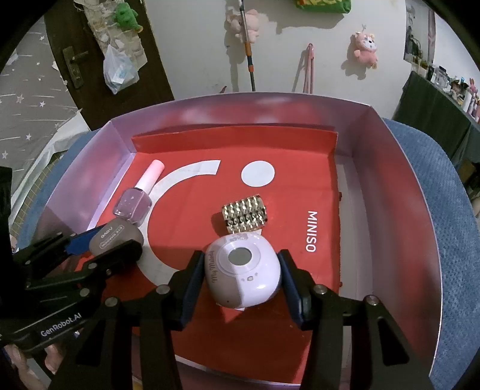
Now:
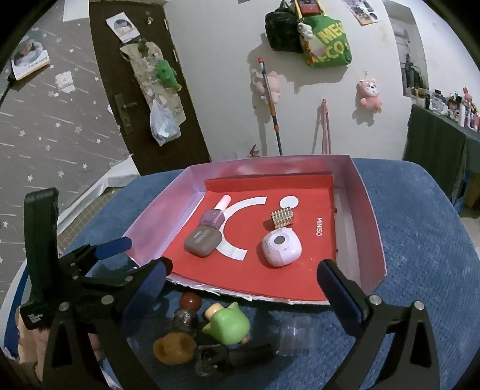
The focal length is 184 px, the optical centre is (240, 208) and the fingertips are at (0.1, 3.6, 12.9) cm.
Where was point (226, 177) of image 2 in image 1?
[164, 129]
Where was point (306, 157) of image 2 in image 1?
[292, 98]
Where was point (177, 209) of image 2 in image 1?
[100, 183]
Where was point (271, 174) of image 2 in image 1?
[234, 123]
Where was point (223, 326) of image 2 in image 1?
out of view
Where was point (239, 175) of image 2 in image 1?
[186, 125]
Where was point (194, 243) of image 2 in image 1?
[99, 249]
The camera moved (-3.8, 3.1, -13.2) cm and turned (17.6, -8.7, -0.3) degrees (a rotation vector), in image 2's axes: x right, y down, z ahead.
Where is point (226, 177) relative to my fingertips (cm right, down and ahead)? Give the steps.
Match in image 1: (164, 129)
Lens distortion: too large to triangulate
Depth by eye ≈ 36.7 cm
Right of the camera ≈ -2.9 cm
Down from the camera ≈ -6.3 cm
From the fingertips = (right, down, depth) - fingertips = (-2.9, -6.3, 36.7) - (0.1, 3.6, 12.9) = (-3.0, -9.9, 23.8) cm
Would the fingertips close on that exact spot? no
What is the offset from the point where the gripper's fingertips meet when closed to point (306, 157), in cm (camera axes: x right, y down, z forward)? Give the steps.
Match in image 1: (292, 98)
Lens distortion: too large to triangulate
Depth by eye ≈ 28.7 cm
Right of the camera ≈ 11.1 cm
Down from the camera ≈ -8.6 cm
From the fingertips = (right, down, depth) - fingertips = (11.1, -8.6, 28.7) - (0.1, 3.6, 12.9) = (11.0, -12.2, 15.8) cm
Would the fingertips close on that exact spot? no
